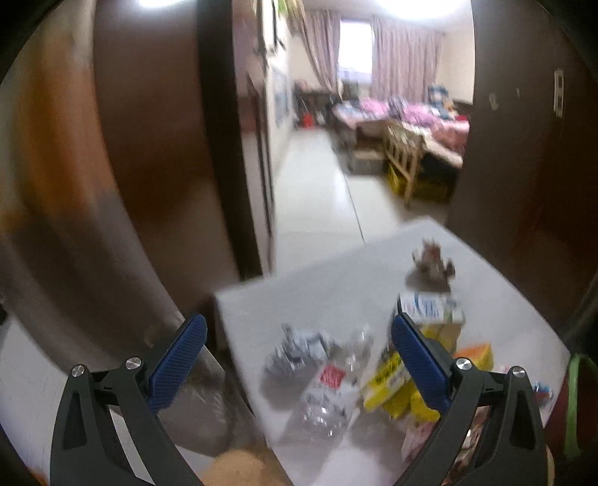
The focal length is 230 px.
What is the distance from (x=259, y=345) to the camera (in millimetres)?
289

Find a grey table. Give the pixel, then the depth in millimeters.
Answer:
(329,284), 370 millimeters

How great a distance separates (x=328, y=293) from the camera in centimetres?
35.7

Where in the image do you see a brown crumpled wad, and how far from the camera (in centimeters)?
[432, 262], 35.1 centimeters

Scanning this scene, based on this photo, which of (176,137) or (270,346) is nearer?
(176,137)

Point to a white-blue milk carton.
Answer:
[430,308]

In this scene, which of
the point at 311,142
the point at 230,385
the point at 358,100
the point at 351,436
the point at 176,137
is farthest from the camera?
the point at 358,100

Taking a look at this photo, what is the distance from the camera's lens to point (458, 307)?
27.5 centimetres

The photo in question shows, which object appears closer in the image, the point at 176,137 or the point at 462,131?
the point at 176,137

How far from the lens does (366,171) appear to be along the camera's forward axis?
73.29 inches

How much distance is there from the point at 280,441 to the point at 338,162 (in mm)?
2237

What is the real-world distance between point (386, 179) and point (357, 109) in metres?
1.201

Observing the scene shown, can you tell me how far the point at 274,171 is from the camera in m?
1.789

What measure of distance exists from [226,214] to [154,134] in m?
0.258

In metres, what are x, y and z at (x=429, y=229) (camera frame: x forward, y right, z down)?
(0.487, 0.315, -0.053)

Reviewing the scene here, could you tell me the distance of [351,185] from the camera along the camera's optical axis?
168.6 cm

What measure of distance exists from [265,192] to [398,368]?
722 millimetres

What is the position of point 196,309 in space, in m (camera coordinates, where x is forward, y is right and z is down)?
(0.300, -0.148, 0.084)

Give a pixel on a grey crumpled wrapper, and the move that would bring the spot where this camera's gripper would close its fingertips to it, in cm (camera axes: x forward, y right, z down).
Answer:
(299, 348), offset (11.2, 0.0, 7.4)

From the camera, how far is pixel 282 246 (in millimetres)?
1151

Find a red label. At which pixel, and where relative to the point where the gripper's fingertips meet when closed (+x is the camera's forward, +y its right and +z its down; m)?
(332, 375), offset (0.079, 0.034, 0.093)

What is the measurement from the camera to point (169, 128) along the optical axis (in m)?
0.205
